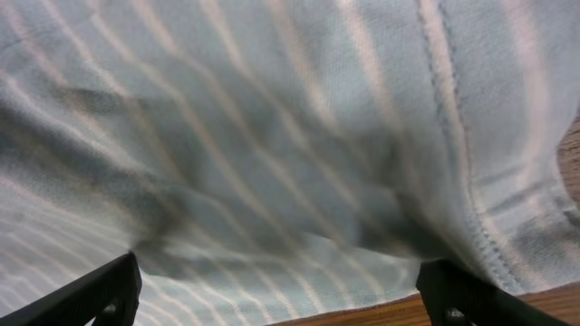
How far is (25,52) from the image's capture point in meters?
0.06

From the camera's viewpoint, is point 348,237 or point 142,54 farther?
point 348,237

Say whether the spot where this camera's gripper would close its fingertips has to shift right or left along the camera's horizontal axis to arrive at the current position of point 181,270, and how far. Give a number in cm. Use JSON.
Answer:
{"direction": "left", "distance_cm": 3.7}

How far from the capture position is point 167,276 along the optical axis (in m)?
0.11

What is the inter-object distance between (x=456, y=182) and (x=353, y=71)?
0.134 feet

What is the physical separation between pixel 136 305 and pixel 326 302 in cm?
6.5

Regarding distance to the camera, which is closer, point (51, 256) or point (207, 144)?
point (207, 144)

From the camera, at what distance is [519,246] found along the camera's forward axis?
86 mm

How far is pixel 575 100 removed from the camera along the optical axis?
6.2 cm

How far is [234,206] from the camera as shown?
8.5cm

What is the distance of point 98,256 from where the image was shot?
0.10m

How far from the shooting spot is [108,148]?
76 mm

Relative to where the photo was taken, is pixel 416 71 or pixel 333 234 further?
pixel 333 234

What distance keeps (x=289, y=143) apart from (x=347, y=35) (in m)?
0.03

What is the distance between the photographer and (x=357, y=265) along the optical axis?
0.10 m

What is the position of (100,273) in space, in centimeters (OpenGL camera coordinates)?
(-4.9, -2.9, -7.6)

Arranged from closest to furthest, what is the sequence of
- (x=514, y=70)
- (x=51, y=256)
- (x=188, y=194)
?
(x=514, y=70), (x=188, y=194), (x=51, y=256)

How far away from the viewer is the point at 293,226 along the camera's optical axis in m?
0.09

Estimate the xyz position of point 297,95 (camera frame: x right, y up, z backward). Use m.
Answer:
(0.002, 0.015, -0.065)

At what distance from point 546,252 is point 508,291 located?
0.067 feet

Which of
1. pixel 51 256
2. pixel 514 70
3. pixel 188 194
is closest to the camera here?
pixel 514 70

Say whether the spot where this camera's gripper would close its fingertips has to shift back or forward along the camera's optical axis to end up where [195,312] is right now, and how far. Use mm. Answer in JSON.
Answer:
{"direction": "forward", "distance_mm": 24}

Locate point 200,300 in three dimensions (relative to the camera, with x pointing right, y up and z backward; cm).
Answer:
(-3.4, -5.4, -11.4)

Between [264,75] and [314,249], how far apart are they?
57 millimetres

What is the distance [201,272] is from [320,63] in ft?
0.27

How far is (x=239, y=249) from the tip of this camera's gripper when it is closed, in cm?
1.7

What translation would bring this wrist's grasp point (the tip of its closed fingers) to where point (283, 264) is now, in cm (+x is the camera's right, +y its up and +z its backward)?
(-0.1, 0.0, -0.4)
